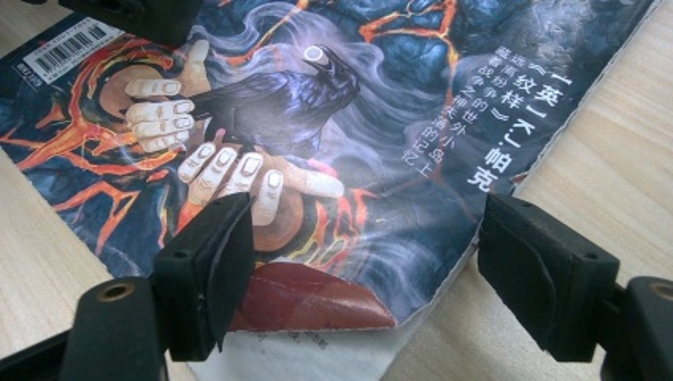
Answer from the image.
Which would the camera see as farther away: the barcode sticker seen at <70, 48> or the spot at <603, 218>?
The barcode sticker seen at <70, 48>.
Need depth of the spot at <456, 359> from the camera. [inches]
4.0 inches.
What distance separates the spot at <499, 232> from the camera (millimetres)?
82 millimetres.
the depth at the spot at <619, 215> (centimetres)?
11.6 centimetres.
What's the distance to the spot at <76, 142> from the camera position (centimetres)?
12.1 centimetres.
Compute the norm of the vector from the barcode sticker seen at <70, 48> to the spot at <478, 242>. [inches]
6.6 inches.
